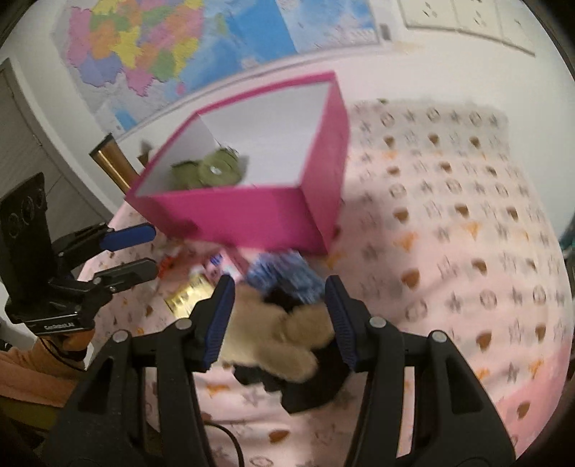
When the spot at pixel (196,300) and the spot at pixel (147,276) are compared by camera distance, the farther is the spot at pixel (196,300).
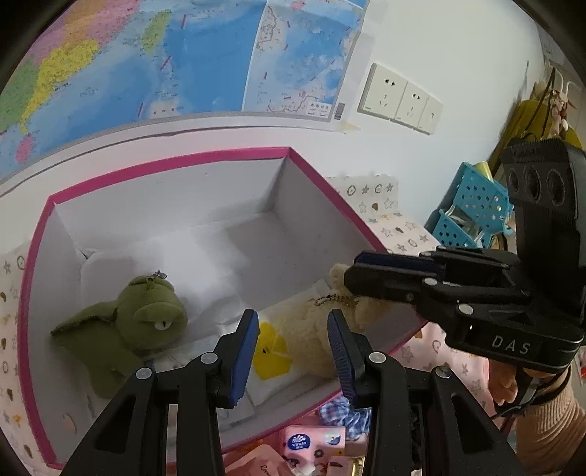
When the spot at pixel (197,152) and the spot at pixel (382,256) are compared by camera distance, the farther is the spot at pixel (197,152).
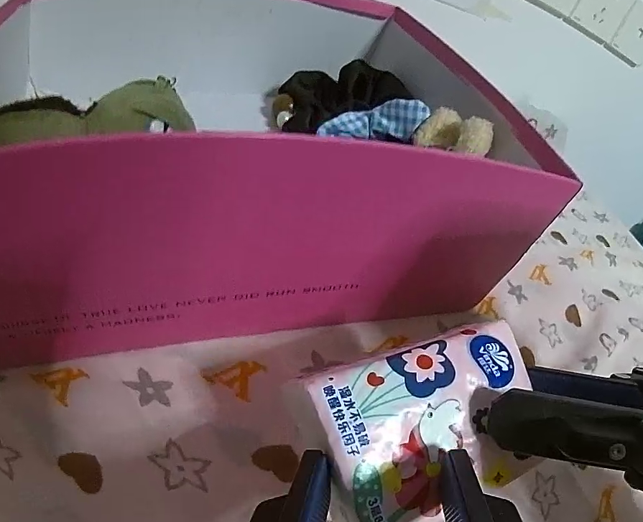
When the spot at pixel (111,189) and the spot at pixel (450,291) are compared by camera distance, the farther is the spot at pixel (450,291).
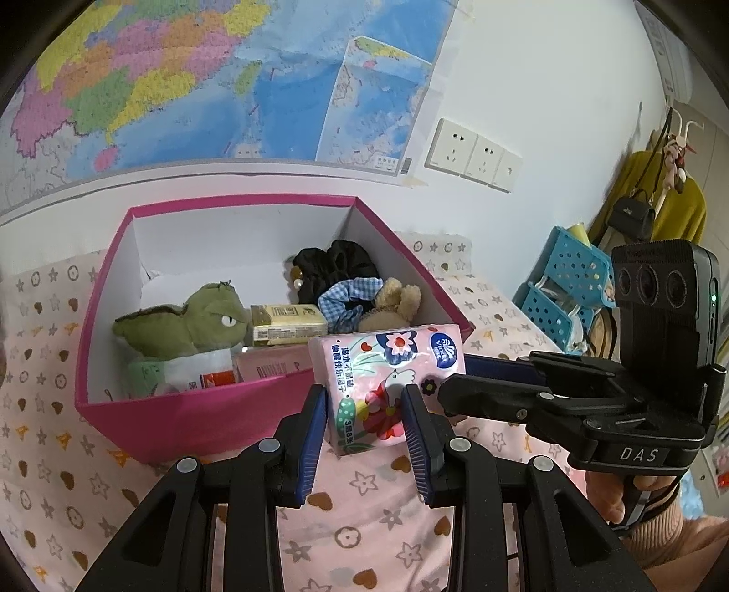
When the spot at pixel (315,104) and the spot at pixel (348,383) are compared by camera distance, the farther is the spot at pixel (315,104).
